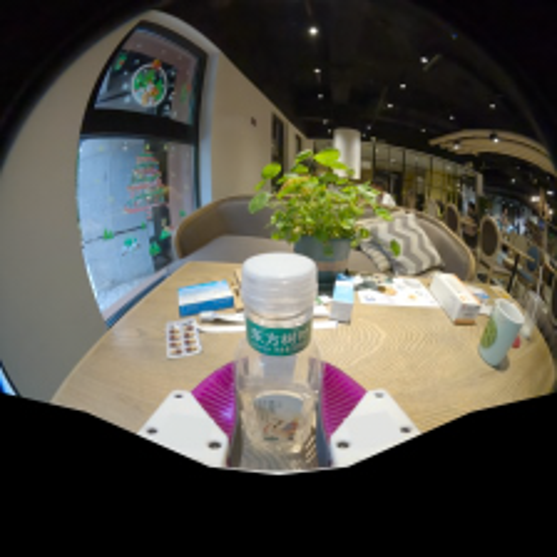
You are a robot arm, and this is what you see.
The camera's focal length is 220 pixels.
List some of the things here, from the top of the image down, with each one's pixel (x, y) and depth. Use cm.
green potted plant: [317, 205], 39.6 cm
wooden chair: [451, 212], 210.6 cm
gray sofa: [225, 230], 151.1 cm
gray patterned pillow: [369, 247], 125.0 cm
gray patterned pillow: [418, 254], 107.2 cm
white rectangular box: [341, 297], 36.1 cm
blue medicine box: [195, 299], 36.9 cm
white rectangular box: [461, 307], 31.6 cm
pill blister pack: [182, 336], 31.6 cm

